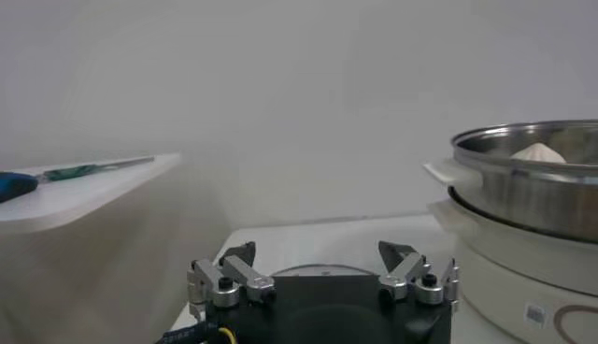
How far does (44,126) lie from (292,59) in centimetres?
59.6

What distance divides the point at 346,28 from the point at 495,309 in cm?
54.5

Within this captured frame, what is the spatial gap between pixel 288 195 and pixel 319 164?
10.5 centimetres

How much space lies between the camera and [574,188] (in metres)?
0.27

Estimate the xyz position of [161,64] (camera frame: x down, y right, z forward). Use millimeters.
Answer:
(-238, -303, 656)

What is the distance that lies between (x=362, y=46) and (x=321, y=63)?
88mm

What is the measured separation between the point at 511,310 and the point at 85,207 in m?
0.51

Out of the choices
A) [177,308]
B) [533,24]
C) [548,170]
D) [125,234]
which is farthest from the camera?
[177,308]

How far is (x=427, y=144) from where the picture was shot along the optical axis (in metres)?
0.68

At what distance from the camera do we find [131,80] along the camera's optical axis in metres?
0.67

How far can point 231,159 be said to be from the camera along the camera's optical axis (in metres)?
0.71

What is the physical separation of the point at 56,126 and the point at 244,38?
0.48 metres

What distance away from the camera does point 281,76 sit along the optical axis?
65.4cm

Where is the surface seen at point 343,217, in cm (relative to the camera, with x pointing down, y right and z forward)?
(10.2, 10.0, 74.0)

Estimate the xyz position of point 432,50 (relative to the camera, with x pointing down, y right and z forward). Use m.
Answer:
(-0.255, 0.268, 0.629)

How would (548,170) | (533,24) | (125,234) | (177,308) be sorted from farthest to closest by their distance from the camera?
(177,308)
(125,234)
(533,24)
(548,170)

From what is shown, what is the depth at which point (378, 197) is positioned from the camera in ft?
2.37

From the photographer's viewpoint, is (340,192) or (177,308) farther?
(177,308)

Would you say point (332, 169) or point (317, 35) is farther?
point (332, 169)

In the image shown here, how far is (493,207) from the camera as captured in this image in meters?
0.34

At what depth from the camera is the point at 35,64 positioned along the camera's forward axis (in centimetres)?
66.3

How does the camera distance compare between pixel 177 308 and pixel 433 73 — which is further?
pixel 177 308

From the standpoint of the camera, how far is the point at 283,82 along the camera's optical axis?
658 mm
